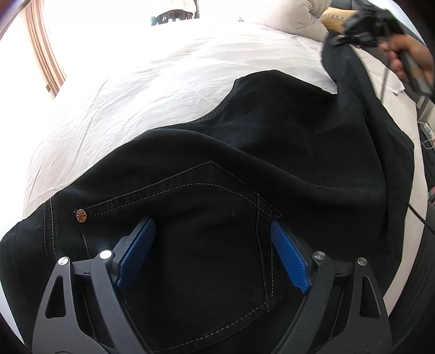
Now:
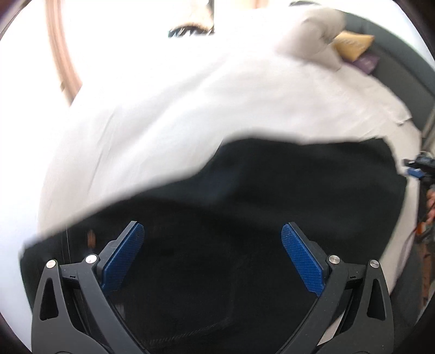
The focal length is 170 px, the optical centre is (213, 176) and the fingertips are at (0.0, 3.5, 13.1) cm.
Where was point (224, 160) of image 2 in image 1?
[244, 100]
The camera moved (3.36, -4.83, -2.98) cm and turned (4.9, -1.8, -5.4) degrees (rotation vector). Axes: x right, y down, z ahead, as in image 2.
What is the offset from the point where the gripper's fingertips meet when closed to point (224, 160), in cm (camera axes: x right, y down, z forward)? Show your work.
In image 1: (244, 100)
Lens distortion: too large to triangulate
Depth by eye ≈ 22.1 cm
Right of the camera = (x - centre x) · depth / focal length = (224 - 213) · 22.1 / 170 = 1.4 cm
Down from the camera = (y - centre y) · depth / focal length = (160 - 176) · 22.1 / 170 = -2.1 cm
From the fingertips = (right, down, depth) - fingertips = (1.4, -2.1, 22.1) - (0.0, 3.5, 13.1) = (1.4, -5.6, 9.0) cm
Between the fingers? no
